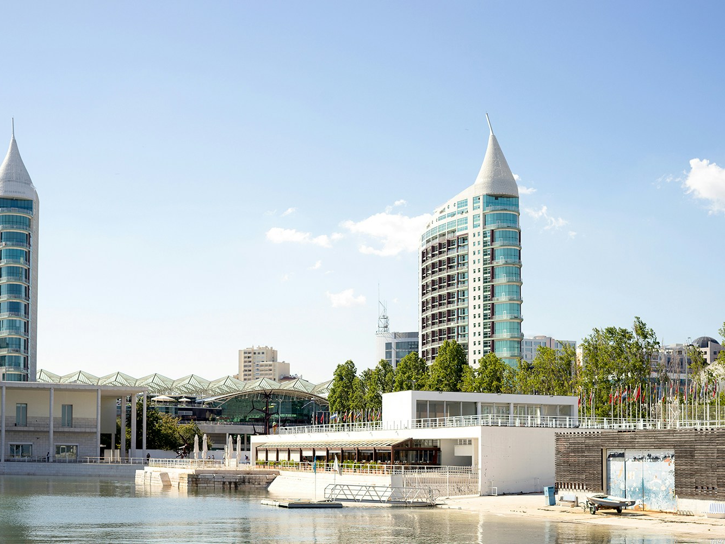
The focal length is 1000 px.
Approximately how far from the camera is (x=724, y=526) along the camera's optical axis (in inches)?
1567

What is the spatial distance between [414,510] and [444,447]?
17.4 meters

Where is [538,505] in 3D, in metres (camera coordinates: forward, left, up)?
(51.47, -9.02, -11.97)

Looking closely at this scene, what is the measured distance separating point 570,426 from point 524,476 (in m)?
8.61

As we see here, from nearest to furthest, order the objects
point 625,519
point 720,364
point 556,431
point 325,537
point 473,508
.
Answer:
point 325,537, point 625,519, point 473,508, point 556,431, point 720,364

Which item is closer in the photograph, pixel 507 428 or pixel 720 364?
pixel 507 428

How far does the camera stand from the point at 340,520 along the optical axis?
144 feet

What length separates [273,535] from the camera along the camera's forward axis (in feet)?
121

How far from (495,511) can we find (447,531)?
11.4 m

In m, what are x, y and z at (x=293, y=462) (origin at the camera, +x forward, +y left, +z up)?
(78.81, 5.46, -15.06)

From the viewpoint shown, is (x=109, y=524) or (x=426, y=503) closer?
(x=109, y=524)

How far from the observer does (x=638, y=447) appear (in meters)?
48.8

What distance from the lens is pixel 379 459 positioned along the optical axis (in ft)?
247

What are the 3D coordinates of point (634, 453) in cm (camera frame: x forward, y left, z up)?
(4900, -1324, -882)

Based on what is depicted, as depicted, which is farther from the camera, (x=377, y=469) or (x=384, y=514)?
(x=377, y=469)

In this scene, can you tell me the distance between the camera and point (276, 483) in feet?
235

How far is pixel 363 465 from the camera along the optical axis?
6709 cm

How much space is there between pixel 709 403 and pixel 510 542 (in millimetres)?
49430

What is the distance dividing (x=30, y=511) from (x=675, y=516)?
30552mm

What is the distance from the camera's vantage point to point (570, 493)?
52.0 m

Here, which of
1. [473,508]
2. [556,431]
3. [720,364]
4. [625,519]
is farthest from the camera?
[720,364]

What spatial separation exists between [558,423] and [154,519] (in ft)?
116

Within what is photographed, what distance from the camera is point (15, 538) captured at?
35.7m
